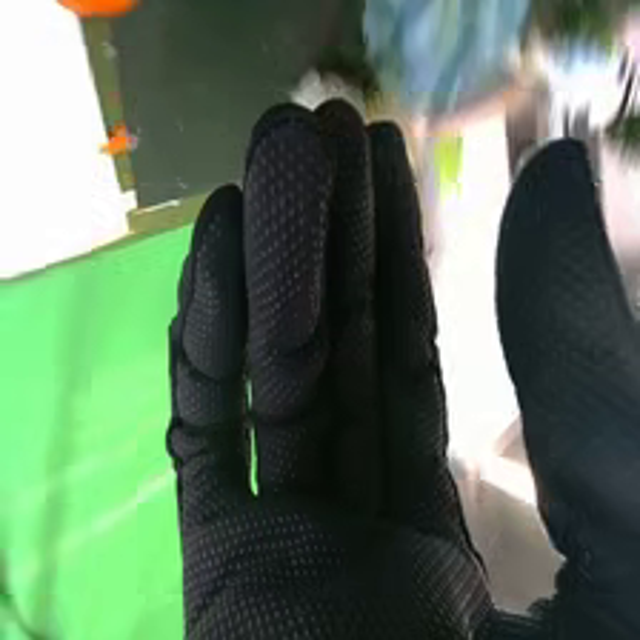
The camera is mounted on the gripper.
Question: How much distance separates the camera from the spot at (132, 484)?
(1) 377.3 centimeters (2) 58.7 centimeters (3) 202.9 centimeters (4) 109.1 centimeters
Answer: 4

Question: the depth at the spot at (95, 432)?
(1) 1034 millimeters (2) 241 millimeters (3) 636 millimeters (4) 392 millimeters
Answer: 1

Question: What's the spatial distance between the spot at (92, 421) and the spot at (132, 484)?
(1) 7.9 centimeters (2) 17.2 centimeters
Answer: 2

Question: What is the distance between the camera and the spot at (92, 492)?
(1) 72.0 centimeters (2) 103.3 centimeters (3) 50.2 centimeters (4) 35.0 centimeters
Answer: 2

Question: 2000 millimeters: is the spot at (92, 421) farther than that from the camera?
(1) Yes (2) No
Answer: 2

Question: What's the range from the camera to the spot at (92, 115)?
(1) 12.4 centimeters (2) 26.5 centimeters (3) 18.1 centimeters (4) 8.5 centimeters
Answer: 1

